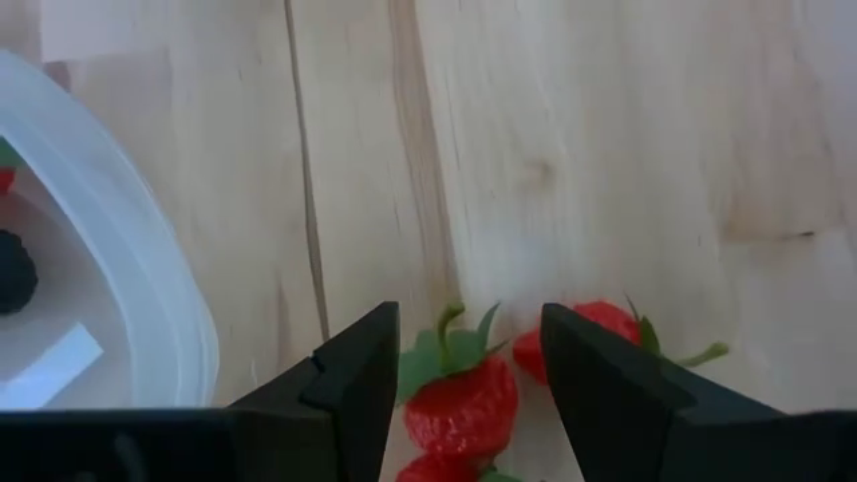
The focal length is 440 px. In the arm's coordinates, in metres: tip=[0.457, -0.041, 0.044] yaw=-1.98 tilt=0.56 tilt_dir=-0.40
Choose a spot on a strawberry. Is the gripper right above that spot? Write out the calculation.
Strawberry: at (457, 380)
Going straight down, the gripper lands at: (465, 324)
Error right in the picture ≈ -0.003 m
Error up in the picture ≈ -0.016 m
Picture right, in the arm's axes = (cos(yaw), sin(yaw)) = (cos(-1.98), sin(-1.98)) = (-0.398, -0.917)
Picture up, in the arm's axes = (-sin(yaw), cos(yaw)) = (0.917, -0.398)
Move = error right * picture right + error up * picture up = -0.003 * (-0.398, -0.917) + (-0.016) * (0.917, -0.398) = (-0.013, 0.009) m
Target = tip + move = (0.457, -0.041) + (-0.013, 0.009) = (0.444, -0.032) m
Distance to move = sqrt((-0.013)^2 + 0.009^2) = 0.016 m
Lined up (within 0.02 m)? 0.016 < 0.02, so yes
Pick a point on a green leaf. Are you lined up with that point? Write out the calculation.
Green leaf: at (484, 330)
Going straight down, the gripper lands at: (465, 324)
Error right in the picture ≈ 0.006 m
Error up in the picture ≈ -0.002 m
Picture right, in the arm's axes = (cos(yaw), sin(yaw)) = (cos(-1.98), sin(-1.98)) = (-0.398, -0.917)
Picture up, in the arm's axes = (-sin(yaw), cos(yaw)) = (0.917, -0.398)
Move = error right * picture right + error up * picture up = 0.006 * (-0.398, -0.917) + (-0.002) * (0.917, -0.398) = (-0.004, -0.005) m
Target = tip + move = (0.457, -0.041) + (-0.004, -0.005) = (0.453, -0.046) m
Distance to move = sqrt((-0.004)^2 + (-0.005)^2) = 0.006 m
Lined up (within 0.02 m)? 0.006 < 0.02, so yes
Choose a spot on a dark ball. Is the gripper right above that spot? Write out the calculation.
Dark ball: at (19, 280)
Going straight down, the gripper lands at: (465, 324)
Error right in the picture ≈ -0.128 m
Error up in the picture ≈ 0.012 m
Picture right, in the arm's axes = (cos(yaw), sin(yaw)) = (cos(-1.98), sin(-1.98)) = (-0.398, -0.917)
Picture up, in the arm's axes = (-sin(yaw), cos(yaw)) = (0.917, -0.398)
Move = error right * picture right + error up * picture up = -0.128 * (-0.398, -0.917) + 0.012 * (0.917, -0.398) = (0.062, 0.113) m
Target = tip + move = (0.457, -0.041) + (0.062, 0.113) = (0.519, 0.072) m
Distance to move = sqrt(0.062^2 + 0.113^2) = 0.129 m
Lined up (within 0.02 m)? 0.129 >= 0.02, so no
